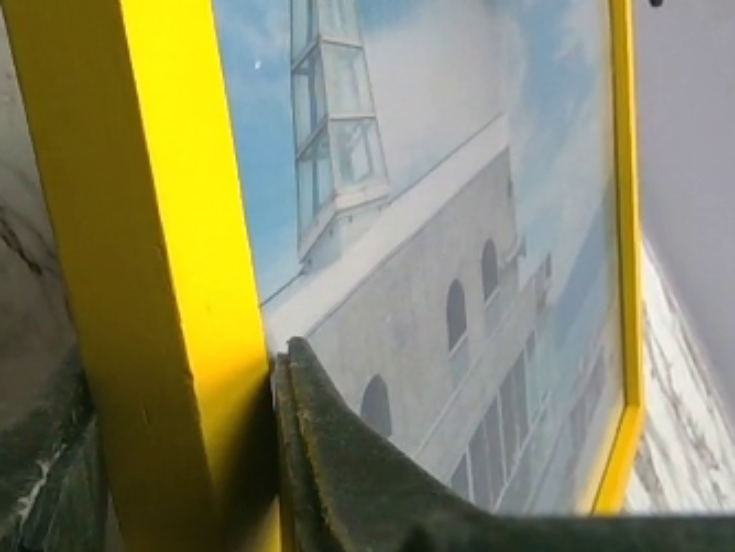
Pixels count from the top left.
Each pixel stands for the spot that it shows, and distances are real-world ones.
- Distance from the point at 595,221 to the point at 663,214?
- 17.0 inches
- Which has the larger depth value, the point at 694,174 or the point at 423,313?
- the point at 694,174
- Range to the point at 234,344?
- 4.6 inches
